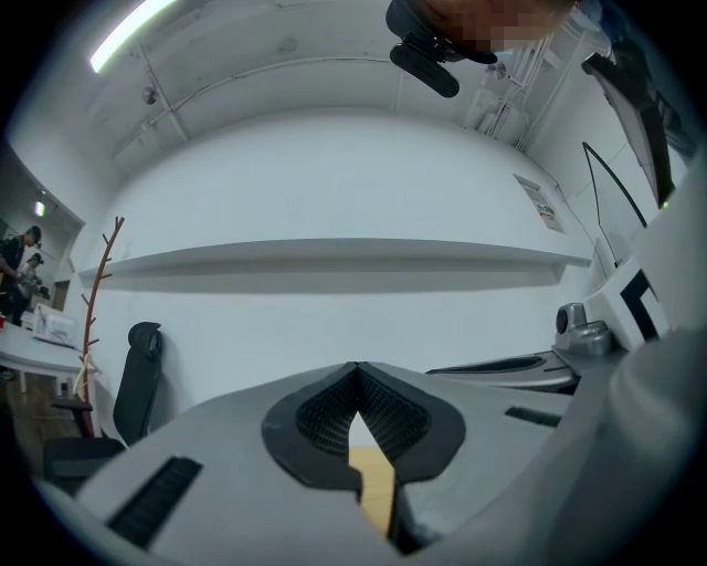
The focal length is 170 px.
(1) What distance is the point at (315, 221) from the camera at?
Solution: 62.4 cm
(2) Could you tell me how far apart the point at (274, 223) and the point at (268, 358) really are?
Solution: 54.4 cm
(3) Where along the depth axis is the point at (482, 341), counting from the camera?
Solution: 64.5 cm
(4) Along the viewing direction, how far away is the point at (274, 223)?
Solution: 61.5 cm
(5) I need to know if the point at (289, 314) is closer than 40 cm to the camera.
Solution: No
